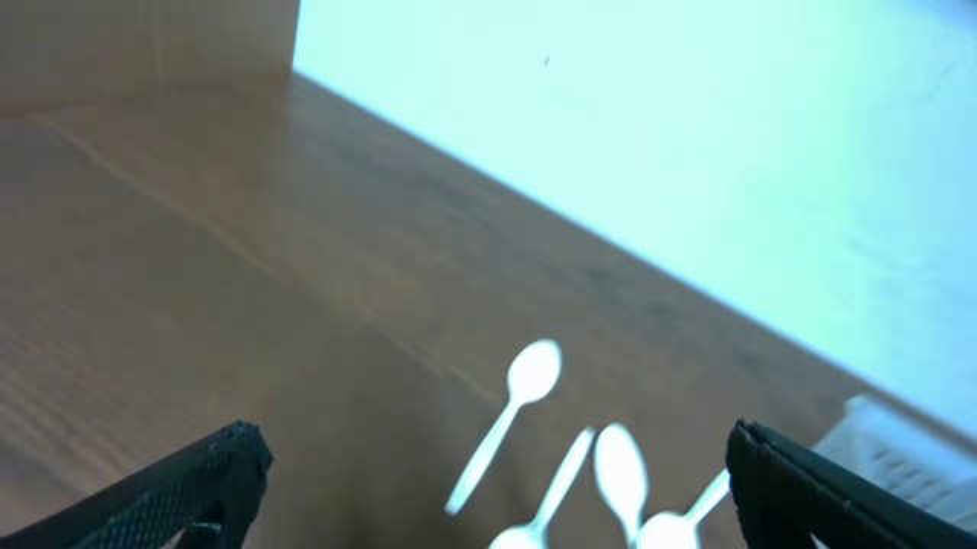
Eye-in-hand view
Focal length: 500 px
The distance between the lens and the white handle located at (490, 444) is 353 mm.
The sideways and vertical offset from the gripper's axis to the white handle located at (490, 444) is 1 mm left and 191 mm down.
